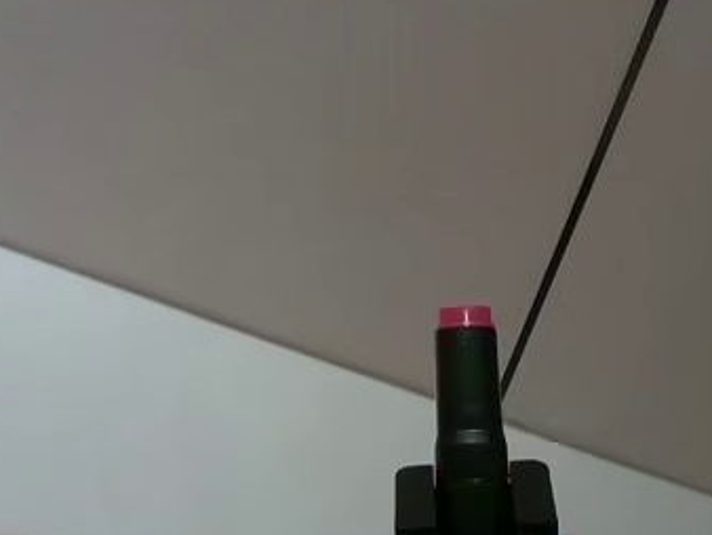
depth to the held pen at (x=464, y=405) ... 162 mm
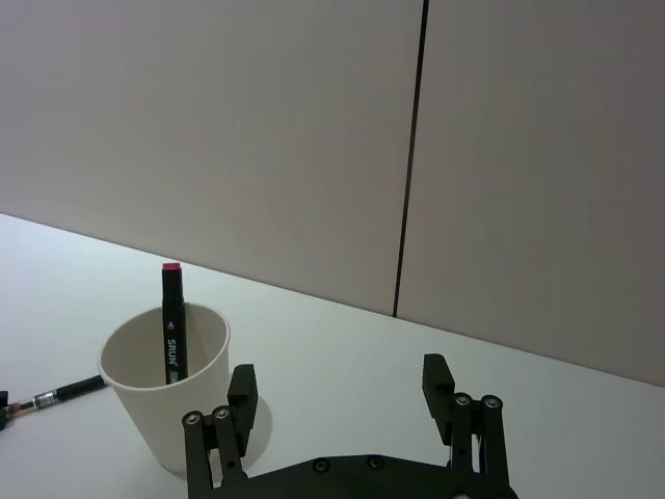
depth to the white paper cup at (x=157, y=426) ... 287 mm
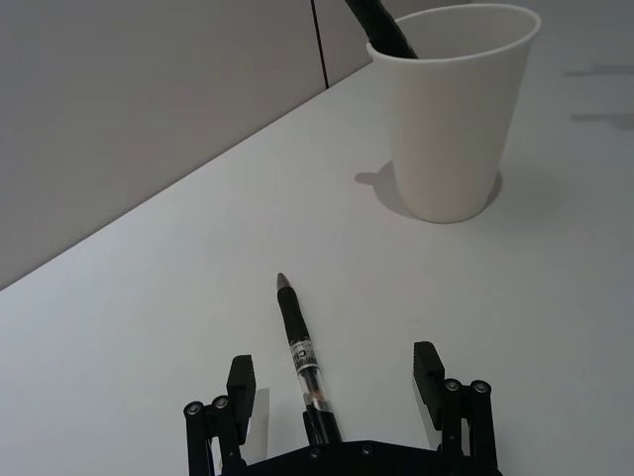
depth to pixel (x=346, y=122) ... 408 mm
